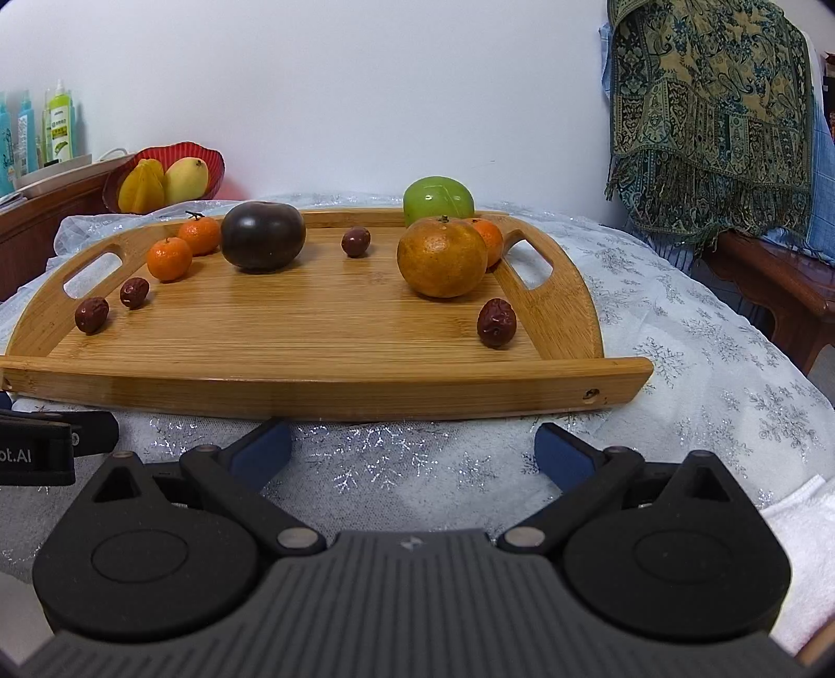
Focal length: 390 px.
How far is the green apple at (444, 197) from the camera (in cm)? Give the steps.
Real size ≈ 5.3 cm
Opposite edges: (403, 203), (470, 194)
Size in the image = sqrt((470 - 403)^2 + (203 - 194)^2) = 68 px
Distance = focal length * real size / size in the image = 390 * 5.3 / 68 = 30.4 cm
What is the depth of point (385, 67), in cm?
56.5
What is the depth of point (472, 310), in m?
0.23
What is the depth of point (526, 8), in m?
0.50
